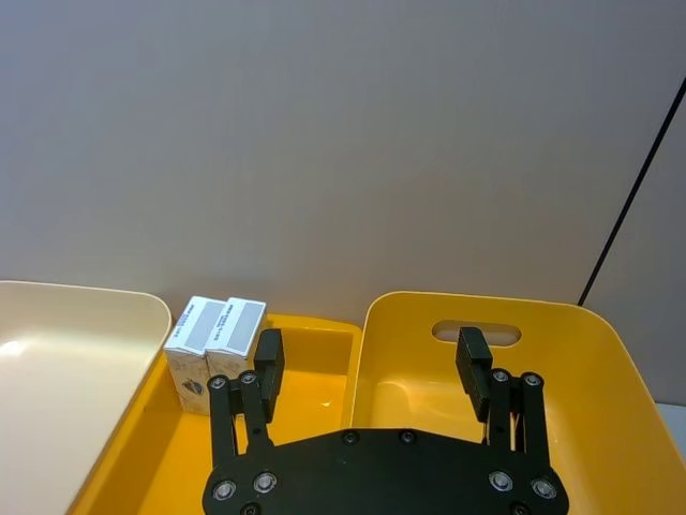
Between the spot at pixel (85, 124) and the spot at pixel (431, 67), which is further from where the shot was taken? My answer is the spot at pixel (85, 124).
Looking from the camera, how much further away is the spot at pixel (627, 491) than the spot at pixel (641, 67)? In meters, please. Estimated 0.059 metres.
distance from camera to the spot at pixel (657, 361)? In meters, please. 0.390 metres or so.
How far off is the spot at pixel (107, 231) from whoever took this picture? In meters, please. I'd say 0.380 metres.
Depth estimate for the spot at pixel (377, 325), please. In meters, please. About 0.378 metres from the camera.
